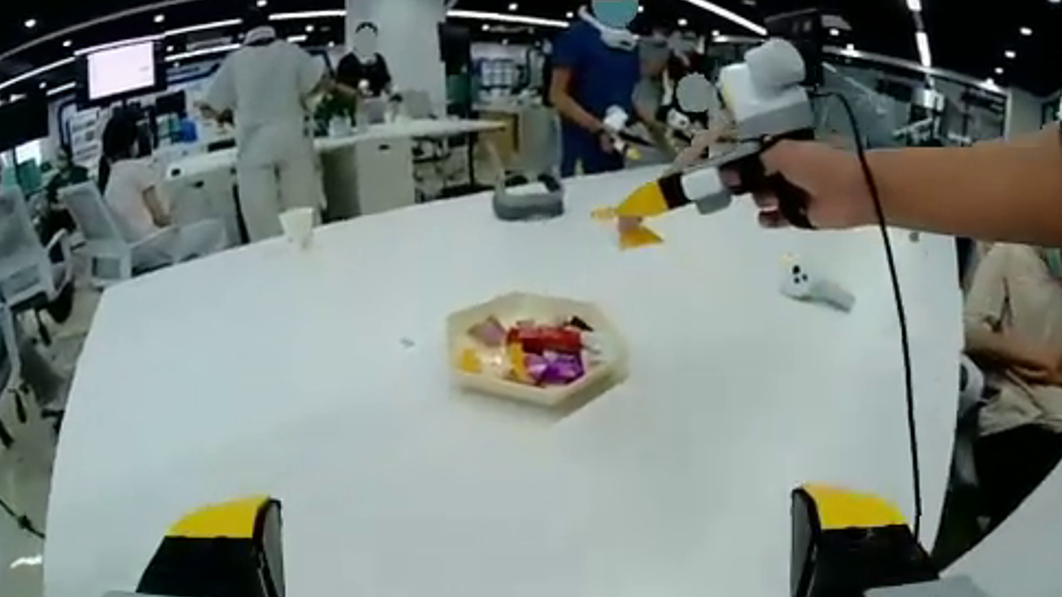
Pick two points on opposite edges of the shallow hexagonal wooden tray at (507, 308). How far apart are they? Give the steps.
Physical span ≈ 20.0 cm
Edge pixels: (448, 350), (626, 350)
Apparent span = 626 − 448 = 178 px
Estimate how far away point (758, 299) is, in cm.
68.1
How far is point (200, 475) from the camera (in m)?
0.329
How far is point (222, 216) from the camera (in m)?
2.185
